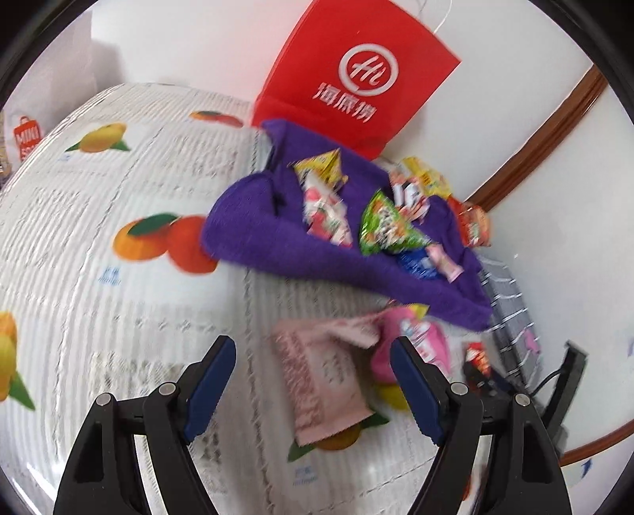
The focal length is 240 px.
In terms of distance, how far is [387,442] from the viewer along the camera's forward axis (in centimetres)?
14.2

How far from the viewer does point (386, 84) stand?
25.6 cm

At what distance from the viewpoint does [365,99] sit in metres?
0.279

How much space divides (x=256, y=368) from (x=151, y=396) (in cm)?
7.8

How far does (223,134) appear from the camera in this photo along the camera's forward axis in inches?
9.96

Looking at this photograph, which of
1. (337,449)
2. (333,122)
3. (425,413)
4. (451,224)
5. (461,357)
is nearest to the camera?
(425,413)

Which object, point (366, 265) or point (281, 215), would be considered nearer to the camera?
point (366, 265)

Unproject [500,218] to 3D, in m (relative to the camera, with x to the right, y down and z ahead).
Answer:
(0.588, -0.176, 0.583)

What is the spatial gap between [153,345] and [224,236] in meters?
0.084

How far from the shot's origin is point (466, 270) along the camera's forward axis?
31.0 centimetres

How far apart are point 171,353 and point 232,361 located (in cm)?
4.3

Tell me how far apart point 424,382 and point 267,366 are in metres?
0.094

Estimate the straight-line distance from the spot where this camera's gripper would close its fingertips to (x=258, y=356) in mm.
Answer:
37

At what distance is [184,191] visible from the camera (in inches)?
6.96

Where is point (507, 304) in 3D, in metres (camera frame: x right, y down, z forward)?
(0.381, 0.058, 0.364)

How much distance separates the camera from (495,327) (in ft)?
1.053

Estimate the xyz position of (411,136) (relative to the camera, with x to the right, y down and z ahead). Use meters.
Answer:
(0.224, -0.315, 0.456)

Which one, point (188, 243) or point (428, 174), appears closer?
point (188, 243)

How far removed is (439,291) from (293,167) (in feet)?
0.683

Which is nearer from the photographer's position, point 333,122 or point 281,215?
point 281,215

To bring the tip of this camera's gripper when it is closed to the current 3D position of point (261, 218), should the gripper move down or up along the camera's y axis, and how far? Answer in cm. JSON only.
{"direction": "up", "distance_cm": 7.1}

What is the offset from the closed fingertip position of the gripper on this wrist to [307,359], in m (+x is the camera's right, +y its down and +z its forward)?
(-0.003, 0.017, 0.011)

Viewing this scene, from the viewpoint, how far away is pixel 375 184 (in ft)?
1.101

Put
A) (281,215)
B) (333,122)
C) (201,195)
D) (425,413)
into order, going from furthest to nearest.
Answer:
(333,122), (281,215), (201,195), (425,413)

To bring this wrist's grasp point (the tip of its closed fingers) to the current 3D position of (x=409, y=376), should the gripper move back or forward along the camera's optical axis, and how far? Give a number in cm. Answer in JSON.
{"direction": "back", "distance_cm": 4.4}

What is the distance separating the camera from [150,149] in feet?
0.597

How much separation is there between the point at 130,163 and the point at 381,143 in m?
0.365
